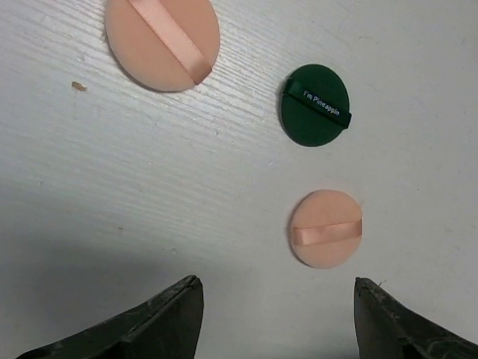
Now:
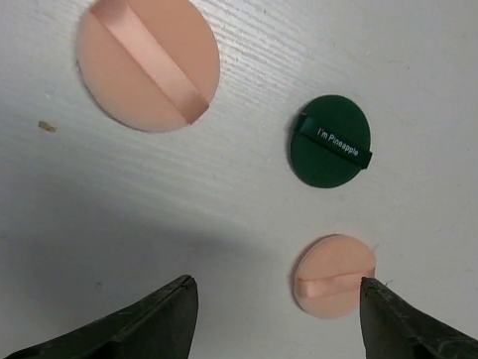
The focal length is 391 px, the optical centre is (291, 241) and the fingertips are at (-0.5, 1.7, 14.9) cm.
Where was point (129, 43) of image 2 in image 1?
[148, 16]
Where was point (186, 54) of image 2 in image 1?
[193, 25]
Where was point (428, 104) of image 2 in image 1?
[397, 74]
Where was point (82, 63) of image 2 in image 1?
[109, 33]
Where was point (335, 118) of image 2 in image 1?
[318, 83]
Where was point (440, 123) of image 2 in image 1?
[409, 91]
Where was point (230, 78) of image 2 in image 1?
[228, 49]
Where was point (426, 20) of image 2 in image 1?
[388, 2]
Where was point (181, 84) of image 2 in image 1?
[190, 50]
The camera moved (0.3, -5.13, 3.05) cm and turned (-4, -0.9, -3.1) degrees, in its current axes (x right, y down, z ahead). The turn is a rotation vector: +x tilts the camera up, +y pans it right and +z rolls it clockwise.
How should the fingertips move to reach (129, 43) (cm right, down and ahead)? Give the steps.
Same point in image 1: (148, 16)
Lens distortion: small
Without the rotation = (148, 16) rotated by (4, 0.9, 3.1) degrees = (162, -28)
Parallax in y = -28 - 43 = -71 px
Pixels from centre = -28 - 241 = -269 px
Depth = (focal length * move down - pixels from centre * move ahead) / parallax = (391 * (-5.13) - (-269) * 3.05) / (-71) = (-2005.83 - (-820.45)) / (-71) = -1185.38 / (-71) = 16.7 cm
Right of the camera: about -7.1 cm
Down from the camera: about -8.5 cm
Offset = (right, down, depth) - fingertips = (-7.1, -8.5, 16.7) - (-0.5, 1.7, 14.9) = (-6.6, -10.2, 1.8) cm
Between the fingers? no
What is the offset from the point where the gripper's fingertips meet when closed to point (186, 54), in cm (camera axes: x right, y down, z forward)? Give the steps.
Same point in image 1: (193, 25)
Lens distortion: small
Without the rotation = (193, 25) rotated by (4, 0.9, 3.1) degrees = (208, -16)
Parallax in y = -16 - 54 = -70 px
Pixels from centre = -16 - 241 = -257 px
Depth = (focal length * move down - pixels from centre * move ahead) / parallax = (391 * (-5.13) - (-257) * 3.05) / (-70) = (-2005.83 - (-783.85)) / (-70) = -1221.98 / (-70) = 17.5 cm
Right of the camera = (x - centre x) * depth / focal length = (186 - 291) * 17.5 / 391 = -4.7 cm
Down from the camera = (y - centre y) * depth / focal length = (54 - 241) * 17.5 / 391 = -8.4 cm
Offset = (right, down, depth) - fingertips = (-4.7, -8.4, 17.5) - (-0.5, 1.7, 14.9) = (-4.2, -10.1, 2.6) cm
Between the fingers? no
